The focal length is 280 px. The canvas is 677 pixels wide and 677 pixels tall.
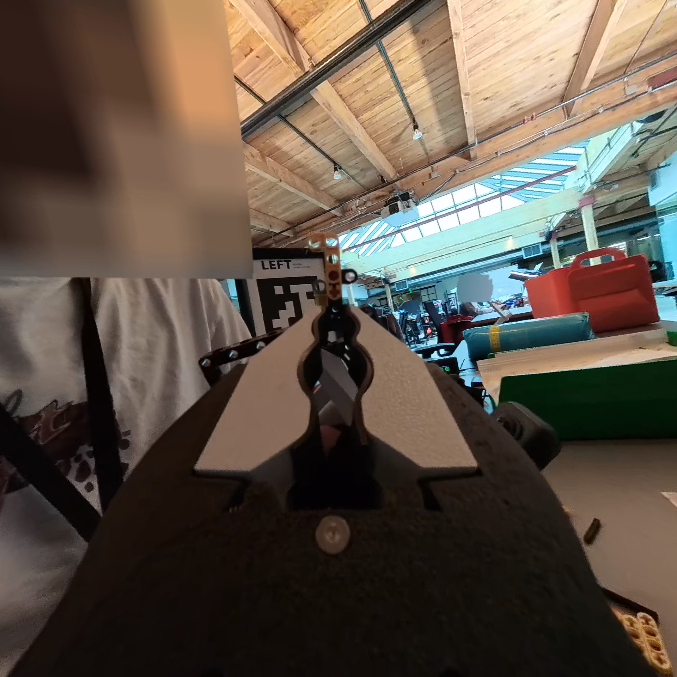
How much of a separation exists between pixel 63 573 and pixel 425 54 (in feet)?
13.812

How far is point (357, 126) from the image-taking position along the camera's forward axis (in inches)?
138.13

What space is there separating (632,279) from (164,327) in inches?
58.19

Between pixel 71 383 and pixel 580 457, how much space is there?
0.546 m

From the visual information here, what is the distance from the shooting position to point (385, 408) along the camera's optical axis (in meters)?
0.079

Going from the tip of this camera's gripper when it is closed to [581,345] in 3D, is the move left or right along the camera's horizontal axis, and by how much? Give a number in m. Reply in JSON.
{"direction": "right", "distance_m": 0.453}

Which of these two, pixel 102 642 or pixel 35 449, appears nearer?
pixel 102 642

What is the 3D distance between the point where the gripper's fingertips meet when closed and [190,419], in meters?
0.093

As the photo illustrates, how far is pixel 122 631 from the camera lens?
0.130 ft

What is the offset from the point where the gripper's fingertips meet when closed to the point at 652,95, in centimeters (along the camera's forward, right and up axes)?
(348.8, 402.0, 309.6)

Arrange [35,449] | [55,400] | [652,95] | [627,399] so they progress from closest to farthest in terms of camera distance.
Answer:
[35,449] < [55,400] < [627,399] < [652,95]

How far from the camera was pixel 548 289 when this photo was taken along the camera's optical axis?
4.018 feet

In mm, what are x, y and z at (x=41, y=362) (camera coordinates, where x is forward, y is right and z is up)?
(218, -228, -18)

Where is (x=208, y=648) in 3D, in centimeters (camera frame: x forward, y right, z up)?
(3.8, -1.7, -4.2)

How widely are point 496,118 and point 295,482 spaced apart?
5.613 metres

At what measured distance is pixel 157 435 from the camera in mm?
275

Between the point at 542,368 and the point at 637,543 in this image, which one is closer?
the point at 637,543

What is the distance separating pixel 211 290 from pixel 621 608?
1.557 ft

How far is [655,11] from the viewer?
2.893 meters

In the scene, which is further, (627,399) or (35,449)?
(627,399)

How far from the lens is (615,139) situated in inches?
179.26

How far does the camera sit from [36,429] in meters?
0.207

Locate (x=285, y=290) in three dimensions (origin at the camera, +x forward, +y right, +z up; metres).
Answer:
(0.664, -0.125, 0.112)

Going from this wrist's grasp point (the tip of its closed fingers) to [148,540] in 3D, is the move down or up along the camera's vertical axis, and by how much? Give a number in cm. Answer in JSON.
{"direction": "down", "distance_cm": 5.2}

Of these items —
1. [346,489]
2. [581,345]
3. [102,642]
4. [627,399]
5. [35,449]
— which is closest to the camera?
[102,642]

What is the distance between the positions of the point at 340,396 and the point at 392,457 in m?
0.091

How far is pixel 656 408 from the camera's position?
0.352m
